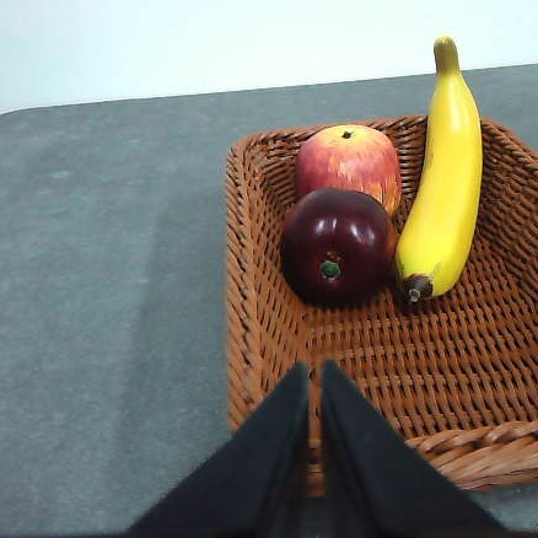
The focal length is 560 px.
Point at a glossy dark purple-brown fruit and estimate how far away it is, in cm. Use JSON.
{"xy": [339, 231], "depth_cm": 28.8}
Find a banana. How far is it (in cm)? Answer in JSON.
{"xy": [432, 248], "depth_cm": 29.2}
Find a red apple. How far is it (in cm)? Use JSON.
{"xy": [348, 156], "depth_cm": 34.1}
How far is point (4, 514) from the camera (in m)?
0.23
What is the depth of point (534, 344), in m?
0.28
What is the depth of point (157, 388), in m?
0.28
